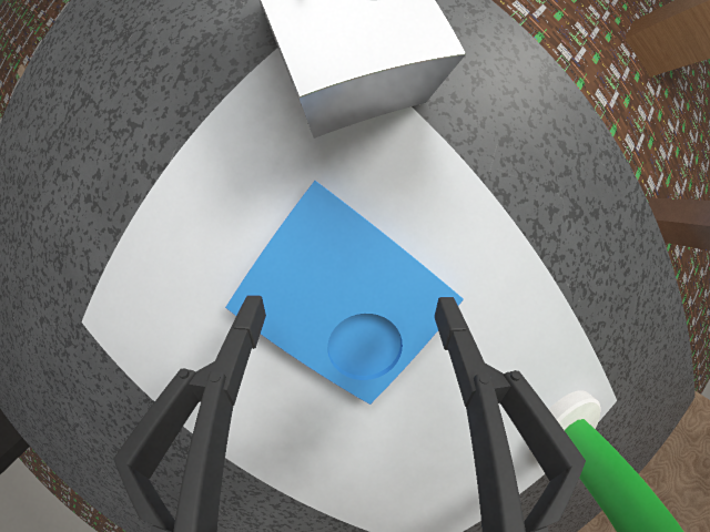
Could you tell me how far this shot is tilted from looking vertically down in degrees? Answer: 10
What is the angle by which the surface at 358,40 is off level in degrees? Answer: 0
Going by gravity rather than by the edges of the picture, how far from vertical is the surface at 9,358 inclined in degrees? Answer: 90
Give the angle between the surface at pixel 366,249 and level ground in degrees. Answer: 0
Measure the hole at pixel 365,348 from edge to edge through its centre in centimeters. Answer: 5.0
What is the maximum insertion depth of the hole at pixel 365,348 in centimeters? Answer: 0.6
